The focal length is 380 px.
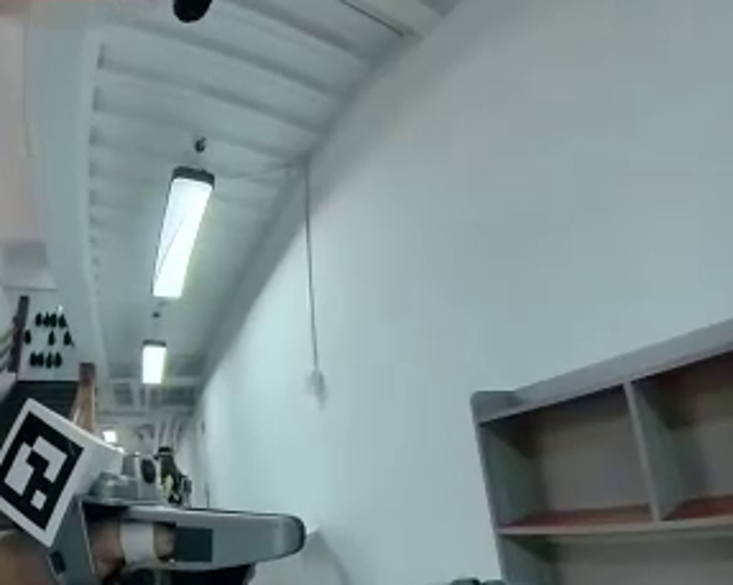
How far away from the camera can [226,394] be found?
3303 mm

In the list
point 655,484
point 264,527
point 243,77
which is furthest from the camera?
point 243,77

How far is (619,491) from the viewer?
496 millimetres

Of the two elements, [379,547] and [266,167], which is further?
[266,167]

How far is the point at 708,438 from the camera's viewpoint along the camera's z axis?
39.3 centimetres

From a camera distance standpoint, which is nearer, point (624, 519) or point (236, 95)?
point (624, 519)

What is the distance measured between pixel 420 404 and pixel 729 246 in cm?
81.8

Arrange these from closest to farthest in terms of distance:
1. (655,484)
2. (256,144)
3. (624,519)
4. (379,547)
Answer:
(655,484) → (624,519) → (379,547) → (256,144)

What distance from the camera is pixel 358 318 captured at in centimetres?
139.3

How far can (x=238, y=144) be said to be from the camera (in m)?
2.121

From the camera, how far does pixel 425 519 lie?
0.926 m

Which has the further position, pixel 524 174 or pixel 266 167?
pixel 266 167

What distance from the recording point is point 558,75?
2.648ft

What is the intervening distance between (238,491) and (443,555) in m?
2.468

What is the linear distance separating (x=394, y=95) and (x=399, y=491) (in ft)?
4.556

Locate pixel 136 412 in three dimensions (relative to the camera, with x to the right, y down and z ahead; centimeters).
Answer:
(-330.2, 148.3, 523.7)

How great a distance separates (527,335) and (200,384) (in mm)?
4692

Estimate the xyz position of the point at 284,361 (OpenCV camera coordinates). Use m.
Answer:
(-0.425, 0.340, 2.028)

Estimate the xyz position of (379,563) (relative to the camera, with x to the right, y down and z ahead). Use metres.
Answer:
(-0.007, 0.882, 1.096)

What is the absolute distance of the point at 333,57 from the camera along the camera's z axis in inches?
68.29

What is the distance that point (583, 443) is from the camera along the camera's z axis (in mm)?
581

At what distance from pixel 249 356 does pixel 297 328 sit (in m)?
0.944

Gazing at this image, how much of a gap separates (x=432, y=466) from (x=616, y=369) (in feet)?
1.873
